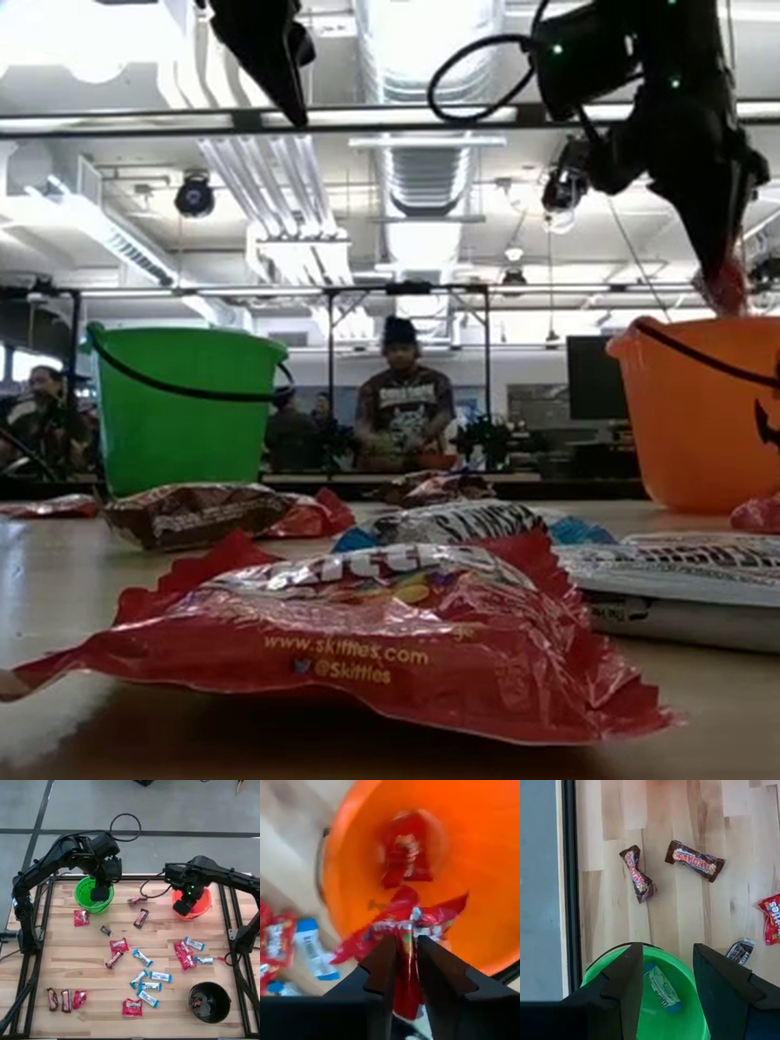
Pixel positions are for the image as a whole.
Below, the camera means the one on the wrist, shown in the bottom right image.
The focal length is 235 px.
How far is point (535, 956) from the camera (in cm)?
139.3
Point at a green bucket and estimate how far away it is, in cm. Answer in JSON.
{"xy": [685, 1022], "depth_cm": 35.2}
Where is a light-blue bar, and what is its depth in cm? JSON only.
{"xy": [660, 986], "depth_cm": 38.8}
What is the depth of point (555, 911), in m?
1.367
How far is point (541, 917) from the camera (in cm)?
139.1
